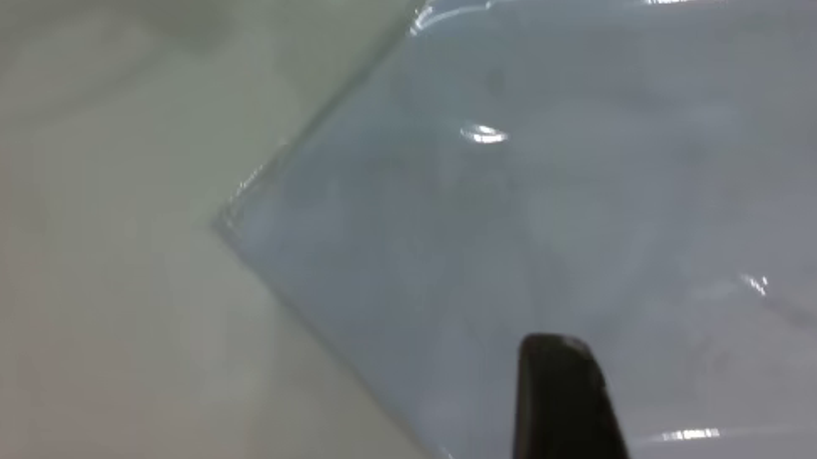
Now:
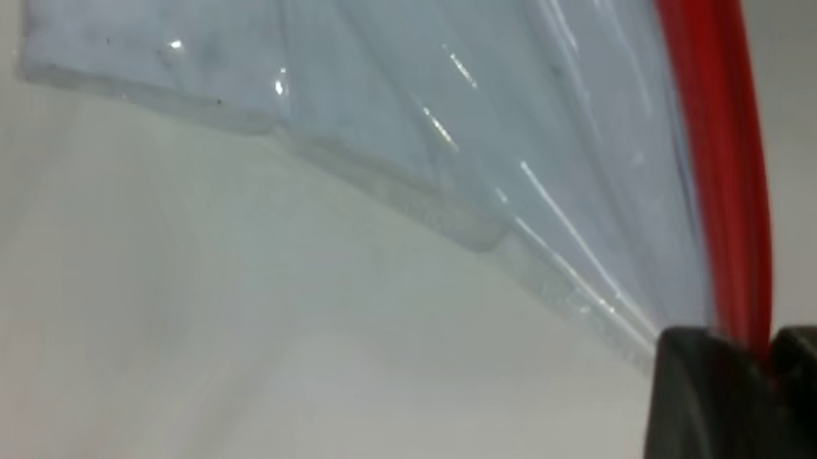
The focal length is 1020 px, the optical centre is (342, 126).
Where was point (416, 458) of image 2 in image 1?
out of view
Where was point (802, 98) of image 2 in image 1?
out of view
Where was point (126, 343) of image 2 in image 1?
out of view
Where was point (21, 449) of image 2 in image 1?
out of view
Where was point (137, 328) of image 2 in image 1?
out of view
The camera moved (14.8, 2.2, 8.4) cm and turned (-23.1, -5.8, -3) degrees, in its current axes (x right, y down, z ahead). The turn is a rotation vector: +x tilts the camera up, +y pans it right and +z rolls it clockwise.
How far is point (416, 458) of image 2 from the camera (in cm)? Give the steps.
Same point in image 1: out of view, so can't triangulate
Depth by eye ≈ 21.4 cm
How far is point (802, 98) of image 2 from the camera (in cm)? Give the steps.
Same point in image 1: out of view, so can't triangulate
Depth by eye ≈ 18.3 cm
